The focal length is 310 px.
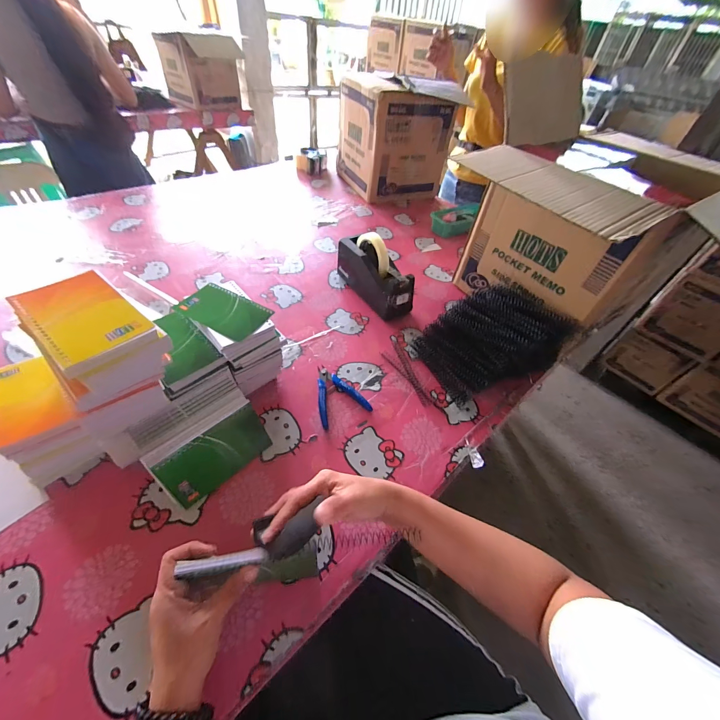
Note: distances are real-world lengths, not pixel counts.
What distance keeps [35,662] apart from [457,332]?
2.185ft

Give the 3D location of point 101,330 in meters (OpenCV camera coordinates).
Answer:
(-0.255, -0.029, 0.306)

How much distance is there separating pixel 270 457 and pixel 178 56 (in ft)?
6.67

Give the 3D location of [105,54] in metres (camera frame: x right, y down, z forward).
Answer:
(-0.988, -1.183, 1.202)

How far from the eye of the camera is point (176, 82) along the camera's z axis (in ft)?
5.11

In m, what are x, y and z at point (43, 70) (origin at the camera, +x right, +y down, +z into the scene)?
(-1.162, -1.062, 1.137)

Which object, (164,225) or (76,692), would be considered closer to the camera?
(76,692)

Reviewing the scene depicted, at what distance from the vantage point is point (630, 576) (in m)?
1.28

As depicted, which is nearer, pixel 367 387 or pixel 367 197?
pixel 367 387

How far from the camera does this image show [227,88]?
168.4 cm

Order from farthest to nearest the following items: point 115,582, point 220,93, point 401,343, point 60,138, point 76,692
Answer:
point 220,93 → point 60,138 → point 401,343 → point 115,582 → point 76,692

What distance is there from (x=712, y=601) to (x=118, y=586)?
1835 mm

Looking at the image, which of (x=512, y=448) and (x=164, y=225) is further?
(x=512, y=448)

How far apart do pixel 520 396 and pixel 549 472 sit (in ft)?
3.71

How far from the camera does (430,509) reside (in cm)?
33.6

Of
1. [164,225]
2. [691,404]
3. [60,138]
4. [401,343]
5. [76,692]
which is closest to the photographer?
[76,692]

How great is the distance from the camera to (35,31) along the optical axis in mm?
1070

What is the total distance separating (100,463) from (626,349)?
204.9cm

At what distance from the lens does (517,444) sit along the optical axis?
1.45 metres

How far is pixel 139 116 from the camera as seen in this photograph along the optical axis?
58.96 inches

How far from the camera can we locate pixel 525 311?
0.56 meters

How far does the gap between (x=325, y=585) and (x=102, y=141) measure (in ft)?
6.23

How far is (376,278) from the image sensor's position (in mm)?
652
